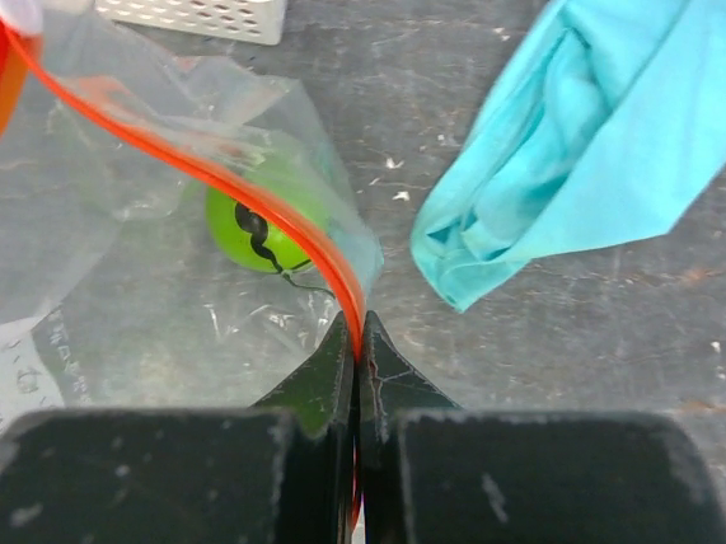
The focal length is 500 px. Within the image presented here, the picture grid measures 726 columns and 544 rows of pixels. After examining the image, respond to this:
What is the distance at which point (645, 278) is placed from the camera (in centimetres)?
37.3

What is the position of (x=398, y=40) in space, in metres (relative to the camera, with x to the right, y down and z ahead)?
(0.026, -0.170, 0.358)

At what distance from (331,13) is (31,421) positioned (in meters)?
0.377

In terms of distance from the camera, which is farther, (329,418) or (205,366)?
(205,366)

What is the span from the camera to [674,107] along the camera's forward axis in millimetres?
332

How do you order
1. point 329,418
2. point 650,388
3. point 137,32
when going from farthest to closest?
point 650,388 → point 137,32 → point 329,418

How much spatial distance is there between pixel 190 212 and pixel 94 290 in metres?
0.087

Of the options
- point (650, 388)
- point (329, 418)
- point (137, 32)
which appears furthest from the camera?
point (650, 388)

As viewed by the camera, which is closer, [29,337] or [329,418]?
[329,418]

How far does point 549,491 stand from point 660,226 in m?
0.390

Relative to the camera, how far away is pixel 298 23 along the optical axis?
35.4 centimetres

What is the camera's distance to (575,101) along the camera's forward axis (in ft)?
1.136

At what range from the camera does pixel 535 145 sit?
13.40 inches

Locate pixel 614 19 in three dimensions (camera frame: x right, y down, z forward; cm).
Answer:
(16.8, -16.8, 32.4)

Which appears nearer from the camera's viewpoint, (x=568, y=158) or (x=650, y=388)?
(x=568, y=158)

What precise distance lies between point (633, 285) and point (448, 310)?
0.471 ft

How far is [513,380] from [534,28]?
250mm

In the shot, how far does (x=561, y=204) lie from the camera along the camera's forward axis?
331mm

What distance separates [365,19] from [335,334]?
0.307m

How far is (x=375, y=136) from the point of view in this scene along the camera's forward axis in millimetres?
359

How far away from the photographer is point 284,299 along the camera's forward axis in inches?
14.11

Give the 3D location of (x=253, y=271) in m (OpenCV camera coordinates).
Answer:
(-0.079, -0.001, 0.357)

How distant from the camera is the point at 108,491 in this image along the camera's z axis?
0.031 m
